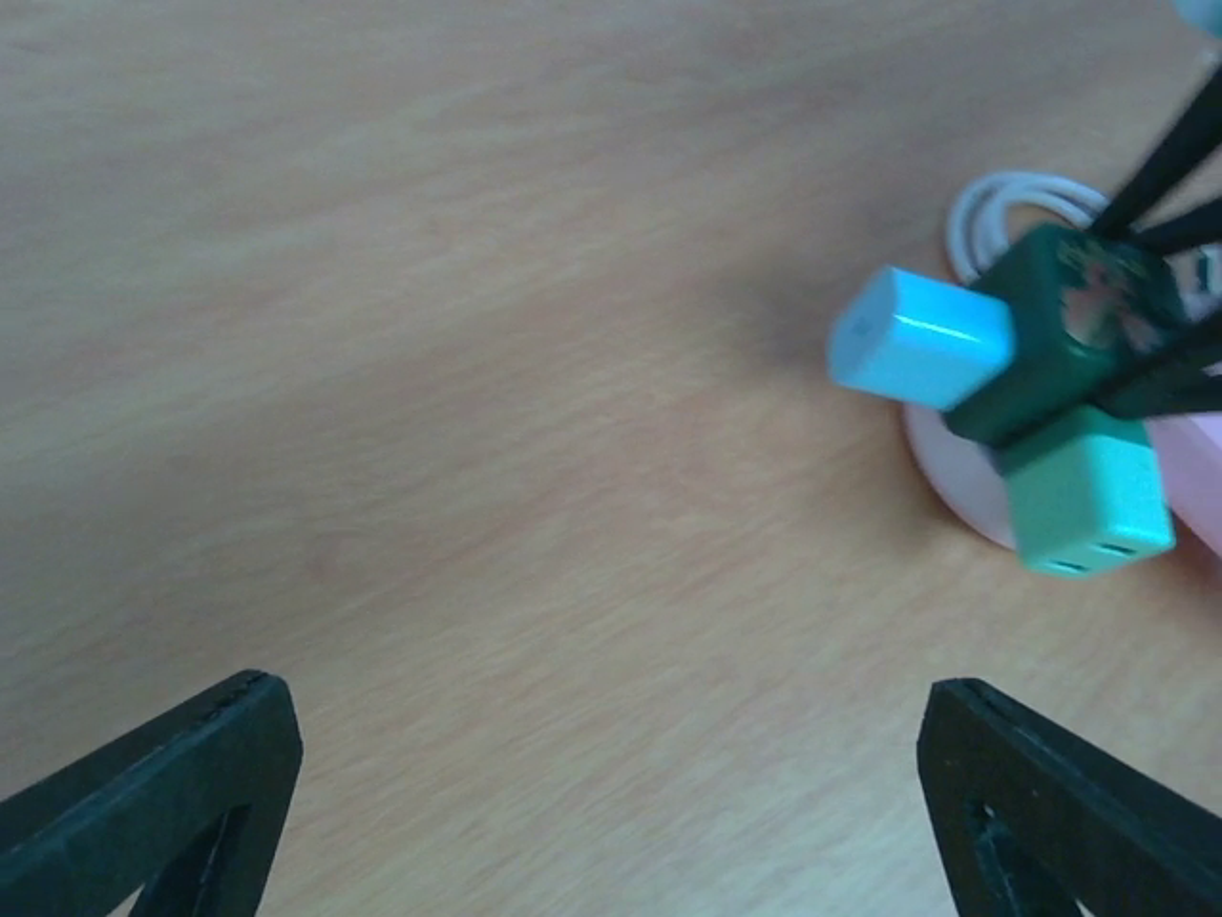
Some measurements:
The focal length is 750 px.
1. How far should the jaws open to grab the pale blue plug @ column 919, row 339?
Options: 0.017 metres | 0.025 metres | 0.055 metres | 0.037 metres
0.055 metres
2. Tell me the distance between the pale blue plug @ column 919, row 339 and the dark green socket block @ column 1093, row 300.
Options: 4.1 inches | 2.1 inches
2.1 inches
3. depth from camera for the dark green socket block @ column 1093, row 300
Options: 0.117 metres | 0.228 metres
0.228 metres
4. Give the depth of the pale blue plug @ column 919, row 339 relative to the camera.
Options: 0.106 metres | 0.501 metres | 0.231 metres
0.231 metres
